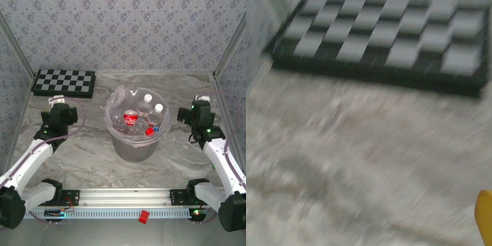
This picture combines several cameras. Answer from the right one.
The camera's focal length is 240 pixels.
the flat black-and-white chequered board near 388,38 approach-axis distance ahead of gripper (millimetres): 328
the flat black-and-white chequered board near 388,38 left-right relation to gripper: right
